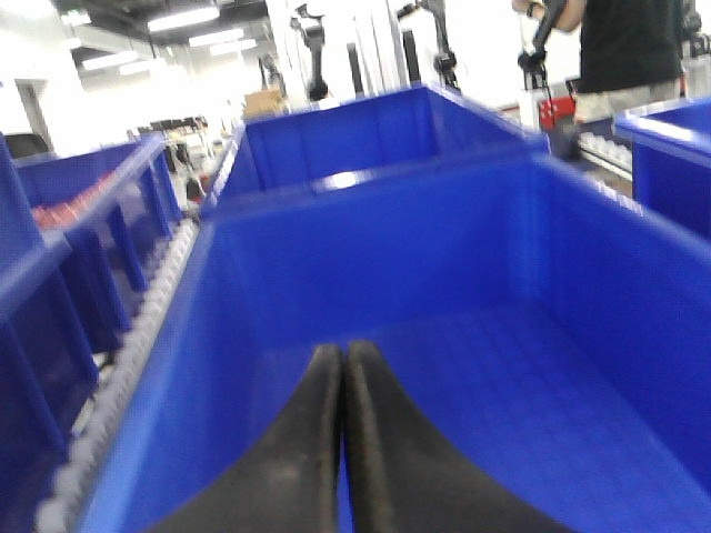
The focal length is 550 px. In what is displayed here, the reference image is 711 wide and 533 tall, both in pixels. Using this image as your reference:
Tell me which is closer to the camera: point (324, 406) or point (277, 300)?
point (324, 406)

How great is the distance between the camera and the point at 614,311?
1.371 feet

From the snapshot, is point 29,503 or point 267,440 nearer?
point 267,440

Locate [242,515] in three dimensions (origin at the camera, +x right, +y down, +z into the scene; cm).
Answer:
(-1.1, 3.0, 6.1)

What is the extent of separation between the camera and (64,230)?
1.847 ft

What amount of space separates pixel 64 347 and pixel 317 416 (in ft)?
1.803

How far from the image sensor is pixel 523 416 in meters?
0.435

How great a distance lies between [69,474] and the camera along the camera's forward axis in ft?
1.556

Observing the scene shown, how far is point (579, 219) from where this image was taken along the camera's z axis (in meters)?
0.449

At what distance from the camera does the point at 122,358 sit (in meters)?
0.637

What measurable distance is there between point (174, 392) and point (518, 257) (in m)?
0.373

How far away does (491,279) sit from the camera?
0.569 meters

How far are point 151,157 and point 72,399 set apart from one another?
481 mm

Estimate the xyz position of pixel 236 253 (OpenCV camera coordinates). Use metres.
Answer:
(-0.105, 0.010, 0.525)

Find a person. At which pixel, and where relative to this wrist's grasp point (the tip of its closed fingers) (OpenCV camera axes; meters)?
(622, 44), offset (0.812, -0.614, 1.521)

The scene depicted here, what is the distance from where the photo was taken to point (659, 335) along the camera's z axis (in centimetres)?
36.6

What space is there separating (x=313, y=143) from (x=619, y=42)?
114.9 cm

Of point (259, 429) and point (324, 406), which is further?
point (259, 429)
